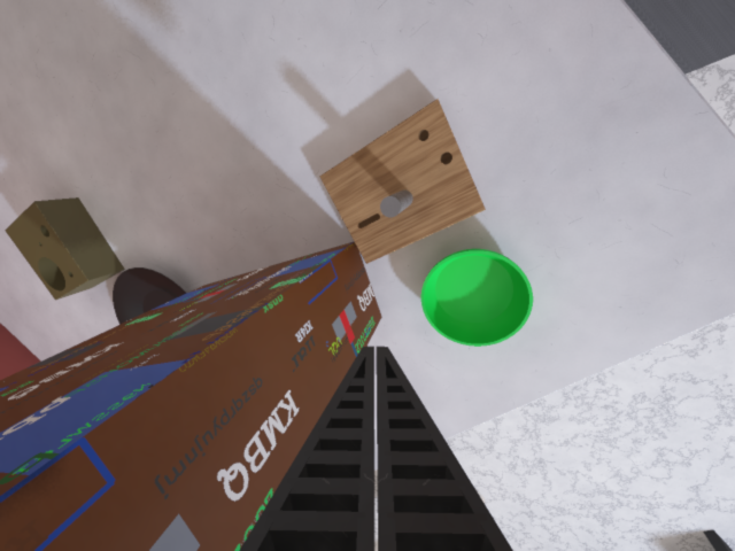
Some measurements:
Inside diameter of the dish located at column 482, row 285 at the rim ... 2.8 in
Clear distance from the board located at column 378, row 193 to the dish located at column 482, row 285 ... 0.7 in
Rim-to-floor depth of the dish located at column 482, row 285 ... 0.8 in
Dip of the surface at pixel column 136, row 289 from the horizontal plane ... 23°
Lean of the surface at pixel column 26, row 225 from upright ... 90°
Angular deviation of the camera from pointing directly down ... 27°
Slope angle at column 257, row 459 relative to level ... 90°
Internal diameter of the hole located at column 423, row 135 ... 0.3 in
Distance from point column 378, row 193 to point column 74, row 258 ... 13.3 in
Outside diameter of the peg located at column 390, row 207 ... 0.5 in
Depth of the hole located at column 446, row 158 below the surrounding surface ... 0.4 in
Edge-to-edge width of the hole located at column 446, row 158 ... 0.3 in
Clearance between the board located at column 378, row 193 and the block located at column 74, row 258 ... 11.5 in
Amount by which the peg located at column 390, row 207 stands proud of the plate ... 1.8 in
